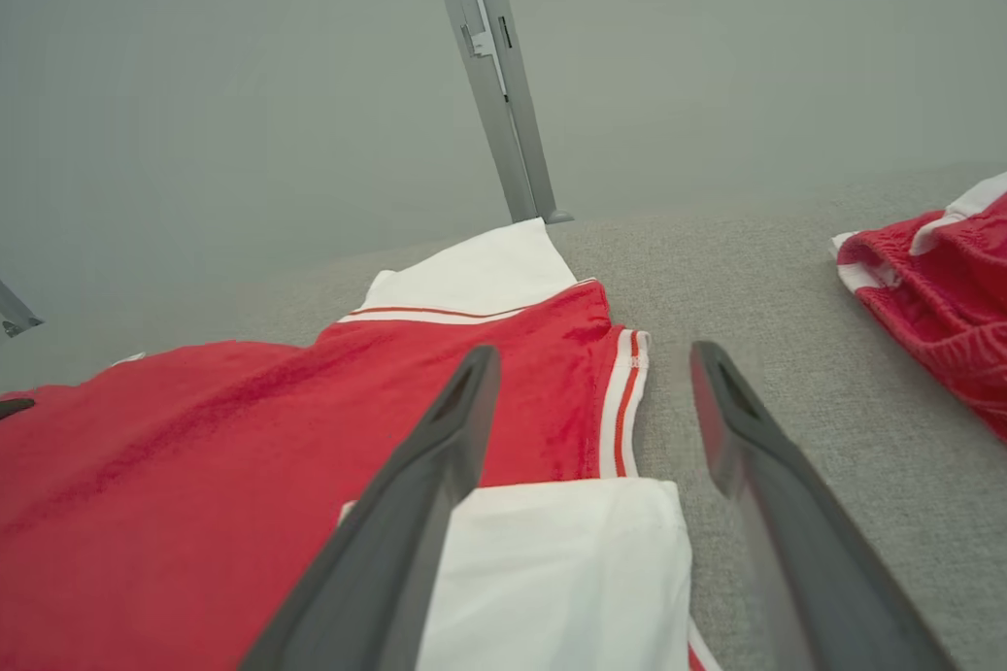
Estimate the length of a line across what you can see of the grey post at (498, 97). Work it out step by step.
Real size ≈ 7.3 cm
Edges: (475, 104), (529, 89)
Size in pixels = √((529 - 475)² + (104 - 89)²) = 56 px
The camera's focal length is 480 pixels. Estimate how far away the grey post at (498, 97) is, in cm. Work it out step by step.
Distance from the camera = focal length · real size / size in pixels = 480 · 7.3 / 56 = 62.6 cm
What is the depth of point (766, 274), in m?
0.27
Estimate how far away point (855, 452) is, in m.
0.17
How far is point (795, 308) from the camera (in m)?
0.24
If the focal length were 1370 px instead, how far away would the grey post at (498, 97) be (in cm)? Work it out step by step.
Distance from the camera = focal length · real size / size in pixels = 1370 · 7.3 / 56 = 178.6 cm
